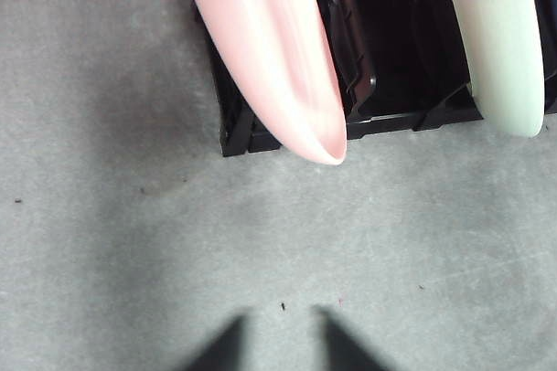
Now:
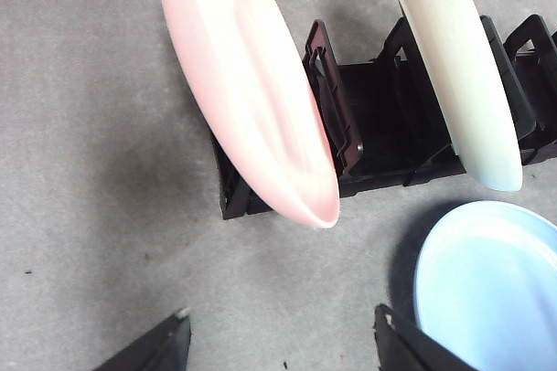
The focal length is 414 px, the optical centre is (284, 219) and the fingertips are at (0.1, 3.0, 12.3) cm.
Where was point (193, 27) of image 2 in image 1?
out of view
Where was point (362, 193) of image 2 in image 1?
[369, 136]
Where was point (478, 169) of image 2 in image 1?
[498, 110]
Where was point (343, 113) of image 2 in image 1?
[356, 43]
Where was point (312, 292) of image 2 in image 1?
[312, 236]
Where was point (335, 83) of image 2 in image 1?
[349, 9]
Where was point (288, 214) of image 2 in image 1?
[296, 149]
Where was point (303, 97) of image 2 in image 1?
[312, 25]
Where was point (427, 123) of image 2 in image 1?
[444, 61]
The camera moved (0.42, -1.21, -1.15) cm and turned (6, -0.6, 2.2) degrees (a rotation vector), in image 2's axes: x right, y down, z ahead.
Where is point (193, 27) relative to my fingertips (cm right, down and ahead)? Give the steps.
In image 1: out of view, so can't triangulate
Depth ≈ 15.6 cm
Right of the camera = (x - centre x) · depth / focal length = (193 - 284) · 15.6 / 414 = -3.4 cm
Down from the camera = (y - centre y) · depth / focal length = (27 - 219) · 15.6 / 414 = -7.2 cm
From the fingertips = (right, down, depth) - fingertips = (-3.4, -7.2, 15.6) - (0.1, 3.0, 12.3) = (-3.5, -10.2, 3.3) cm
Would the fingertips close on that exact spot? no
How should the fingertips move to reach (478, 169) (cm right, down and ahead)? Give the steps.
In image 1: (498, 110)
Lens distortion: small
Corrected for the turn = (498, 110) rotated by (-6, 0.6, -2.2) degrees = (495, 147)
Disparity in y = 147 - 169 = -22 px
Pixels from centre = 147 - 219 = -72 px
Depth = (focal length · move down - pixels from centre · move ahead) / disparity = (414 · (-1.21) - (-72) · (-1.15)) / (-22) = (-500.94 - 82.8) / (-22) = -583.74 / (-22) = 26.5 cm
Right of the camera = (x - centre x) · depth / focal length = (478 - 284) · 26.5 / 414 = 12.4 cm
Down from the camera = (y - centre y) · depth / focal length = (169 - 219) · 26.5 / 414 = -3.2 cm
From the fingertips = (right, down, depth) - fingertips = (12.4, -3.2, 26.5) - (0.1, 3.0, 12.3) = (12.3, -6.2, 14.2) cm
Would the fingertips close on that exact spot? no
